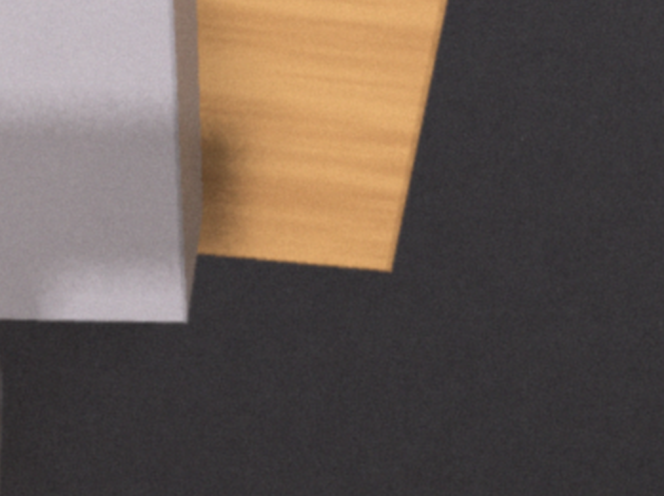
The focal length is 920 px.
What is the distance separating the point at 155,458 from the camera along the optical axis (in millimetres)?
1190

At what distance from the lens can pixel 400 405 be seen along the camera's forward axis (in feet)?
3.790

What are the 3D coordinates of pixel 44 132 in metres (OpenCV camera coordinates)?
(-0.058, -0.023, 0.180)

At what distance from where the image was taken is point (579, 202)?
1002mm

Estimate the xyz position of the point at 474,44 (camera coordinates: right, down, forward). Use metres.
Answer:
(0.139, -0.199, 0.895)

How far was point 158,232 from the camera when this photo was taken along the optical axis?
0.639 ft

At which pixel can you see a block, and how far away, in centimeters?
[56, 111], 17.8 centimeters

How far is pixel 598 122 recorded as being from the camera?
3.113ft

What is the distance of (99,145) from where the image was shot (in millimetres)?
183

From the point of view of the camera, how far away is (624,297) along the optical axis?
107.6 cm

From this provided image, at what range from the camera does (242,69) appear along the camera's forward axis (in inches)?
8.96
